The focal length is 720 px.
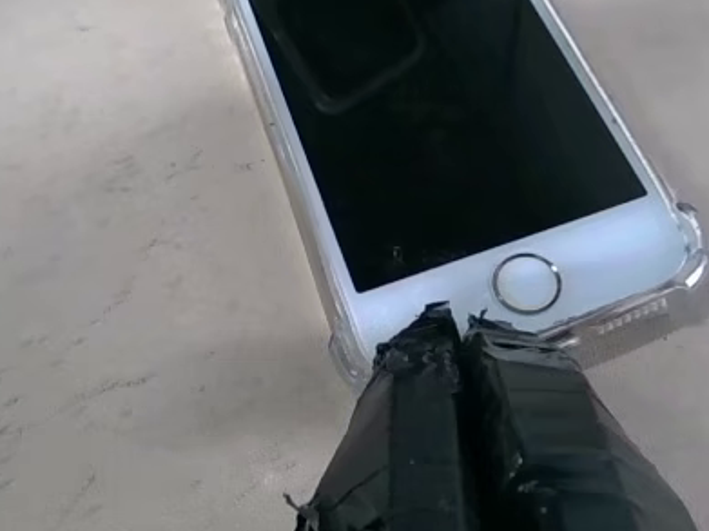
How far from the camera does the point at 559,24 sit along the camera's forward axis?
0.413ft

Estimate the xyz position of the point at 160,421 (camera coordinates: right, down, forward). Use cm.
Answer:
(-2.8, 2.3, 10.5)

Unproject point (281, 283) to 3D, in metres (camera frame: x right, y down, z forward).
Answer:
(-0.011, 0.003, 0.112)

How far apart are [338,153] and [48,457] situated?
6.4 centimetres

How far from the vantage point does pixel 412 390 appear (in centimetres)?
7.5

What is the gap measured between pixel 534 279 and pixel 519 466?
0.156 feet

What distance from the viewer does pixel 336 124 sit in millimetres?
121

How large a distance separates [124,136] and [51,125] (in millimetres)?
15

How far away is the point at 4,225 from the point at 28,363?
0.03 meters

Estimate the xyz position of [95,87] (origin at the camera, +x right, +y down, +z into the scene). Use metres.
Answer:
(-0.048, -0.033, 0.137)

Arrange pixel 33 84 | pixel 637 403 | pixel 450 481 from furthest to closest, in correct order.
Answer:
pixel 33 84
pixel 637 403
pixel 450 481

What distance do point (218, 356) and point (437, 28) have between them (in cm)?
6.9

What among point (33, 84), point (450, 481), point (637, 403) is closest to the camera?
point (450, 481)

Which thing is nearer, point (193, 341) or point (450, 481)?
point (450, 481)

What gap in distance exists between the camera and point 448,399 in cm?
7.3

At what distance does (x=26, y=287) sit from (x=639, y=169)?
100 millimetres

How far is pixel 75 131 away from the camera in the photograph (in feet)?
0.44

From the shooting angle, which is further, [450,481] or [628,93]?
[628,93]

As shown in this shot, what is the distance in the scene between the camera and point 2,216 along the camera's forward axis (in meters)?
0.13

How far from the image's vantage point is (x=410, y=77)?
124mm

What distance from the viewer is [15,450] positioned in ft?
0.35

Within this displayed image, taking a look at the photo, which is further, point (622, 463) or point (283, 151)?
point (283, 151)

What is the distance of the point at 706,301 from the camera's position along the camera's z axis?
0.333 feet
